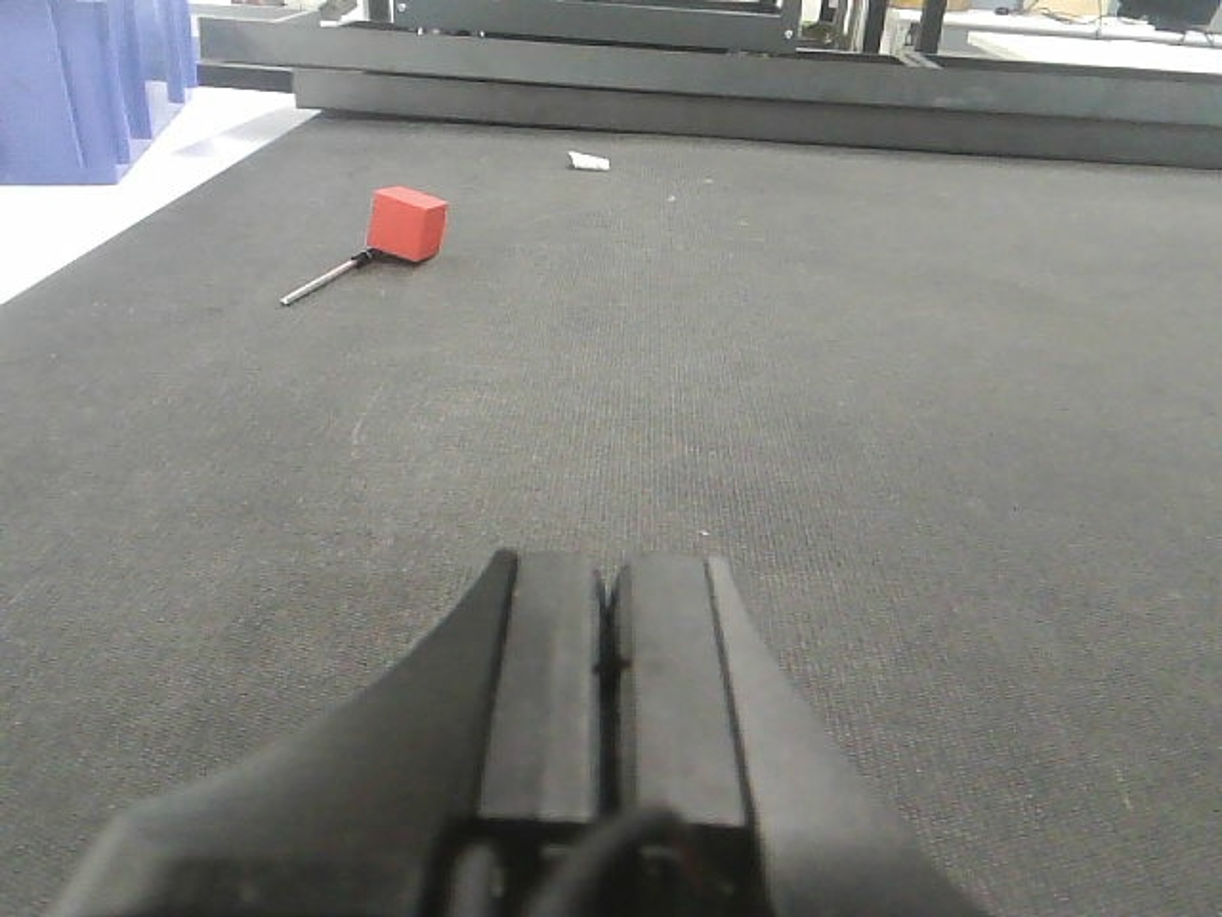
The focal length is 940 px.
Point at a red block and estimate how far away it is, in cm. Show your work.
Position in the image: (409, 218)
Opposite edges: (373, 215), (441, 232)
Size in pixels = sqrt((441 - 373)**2 + (232 - 215)**2) = 70 px
Physical size ~ 4.3 cm
Distance = focal length * physical size / size in pixels = 940 * 4.3 / 70 = 57.7 cm
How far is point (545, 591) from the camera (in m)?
0.108
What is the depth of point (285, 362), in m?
0.462
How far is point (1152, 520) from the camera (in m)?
0.379
